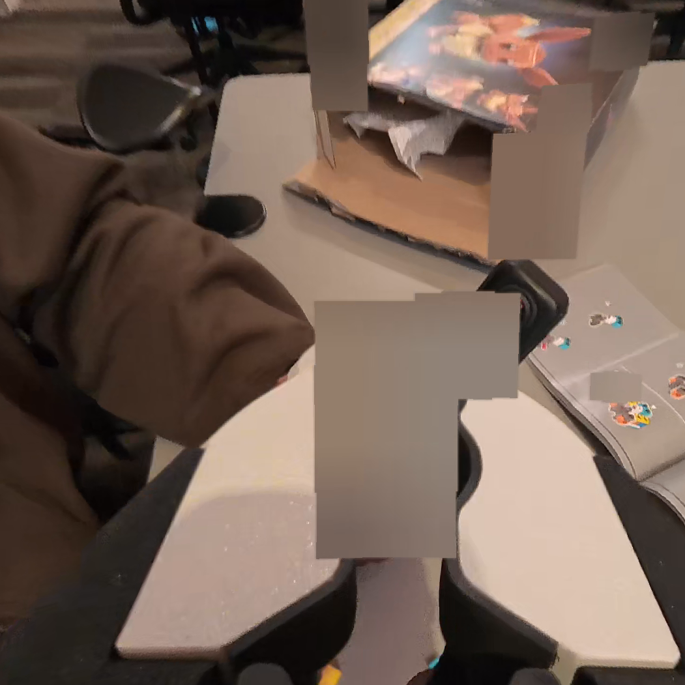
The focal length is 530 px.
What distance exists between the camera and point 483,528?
0.075 metres

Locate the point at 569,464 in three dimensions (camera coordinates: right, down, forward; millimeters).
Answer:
(41, 22, 87)

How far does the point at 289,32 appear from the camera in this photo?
2.494m

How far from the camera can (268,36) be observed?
8.194 ft

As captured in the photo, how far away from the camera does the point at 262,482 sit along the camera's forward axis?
0.287 ft

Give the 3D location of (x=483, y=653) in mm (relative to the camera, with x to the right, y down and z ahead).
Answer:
(20, 43, 67)

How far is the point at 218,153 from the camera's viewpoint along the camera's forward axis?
61.4 cm

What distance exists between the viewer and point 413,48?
1.847 ft

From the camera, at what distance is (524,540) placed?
0.238 ft

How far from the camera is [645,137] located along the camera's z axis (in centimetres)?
57.7

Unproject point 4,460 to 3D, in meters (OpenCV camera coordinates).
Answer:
(-0.182, 0.068, 0.306)

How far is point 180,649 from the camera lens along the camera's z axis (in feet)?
0.203
